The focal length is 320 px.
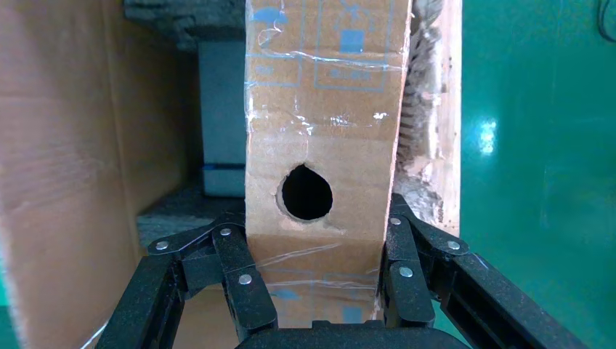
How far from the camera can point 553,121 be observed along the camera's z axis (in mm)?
361
